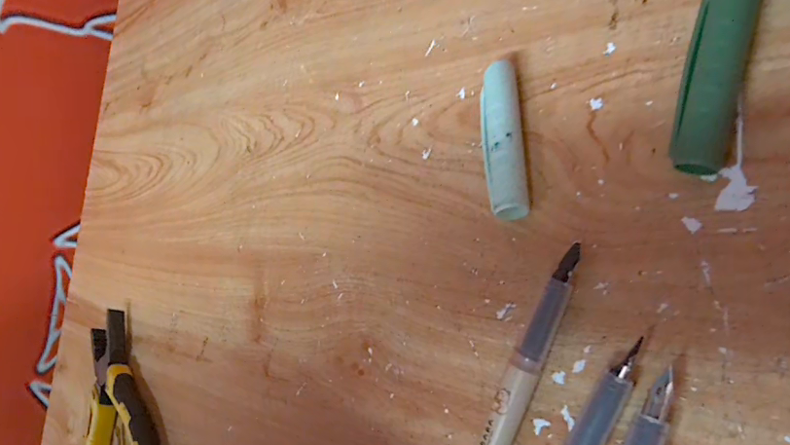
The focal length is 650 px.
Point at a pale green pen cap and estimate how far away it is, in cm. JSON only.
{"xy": [502, 124], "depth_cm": 24.6}
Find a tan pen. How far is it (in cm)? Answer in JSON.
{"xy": [534, 351], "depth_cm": 22.6}
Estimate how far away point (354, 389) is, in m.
0.303
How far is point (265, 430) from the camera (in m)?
0.351
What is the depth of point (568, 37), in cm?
24.3
